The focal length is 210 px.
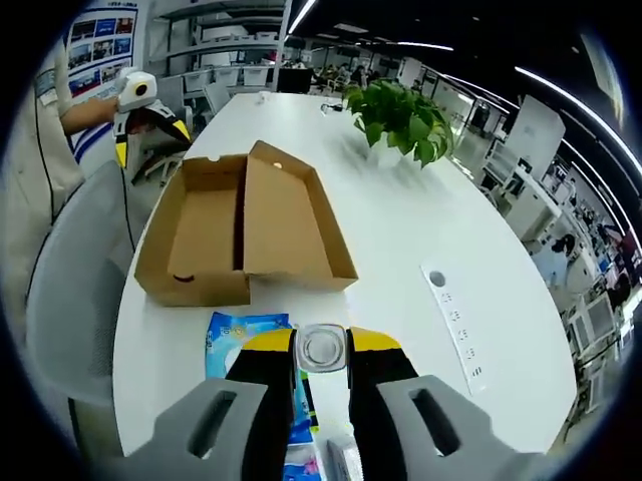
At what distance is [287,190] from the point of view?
16.10 inches

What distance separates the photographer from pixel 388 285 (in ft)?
1.158

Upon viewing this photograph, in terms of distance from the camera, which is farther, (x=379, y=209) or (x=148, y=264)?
(x=379, y=209)

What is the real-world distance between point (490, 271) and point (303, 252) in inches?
19.02

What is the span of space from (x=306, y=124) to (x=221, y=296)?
0.831m

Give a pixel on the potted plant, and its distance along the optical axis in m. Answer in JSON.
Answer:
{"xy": [400, 120], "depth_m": 0.500}

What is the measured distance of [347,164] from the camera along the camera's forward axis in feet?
2.053

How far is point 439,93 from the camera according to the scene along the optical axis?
4.421 m

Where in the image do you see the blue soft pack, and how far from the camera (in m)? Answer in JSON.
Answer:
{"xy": [241, 335], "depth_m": 0.223}

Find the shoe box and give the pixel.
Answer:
(241, 235)

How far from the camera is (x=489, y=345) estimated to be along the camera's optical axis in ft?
0.918

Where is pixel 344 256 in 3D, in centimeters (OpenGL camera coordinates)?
(3.5, -3.0, -32.7)

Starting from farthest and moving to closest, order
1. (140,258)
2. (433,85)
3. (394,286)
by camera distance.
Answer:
1. (433,85)
2. (394,286)
3. (140,258)

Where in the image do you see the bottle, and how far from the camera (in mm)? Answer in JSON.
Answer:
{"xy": [322, 347], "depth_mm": 101}

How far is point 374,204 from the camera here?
0.505m

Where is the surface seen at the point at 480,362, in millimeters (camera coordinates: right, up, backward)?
(295, -234, -256)

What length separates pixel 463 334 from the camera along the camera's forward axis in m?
0.297

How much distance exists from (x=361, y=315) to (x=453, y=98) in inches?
263.40

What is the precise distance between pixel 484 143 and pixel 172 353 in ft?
19.640

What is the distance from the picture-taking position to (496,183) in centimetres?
230.7

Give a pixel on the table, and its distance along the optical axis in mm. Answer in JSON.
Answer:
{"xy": [420, 230], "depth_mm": 469}

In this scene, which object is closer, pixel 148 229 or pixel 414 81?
pixel 148 229
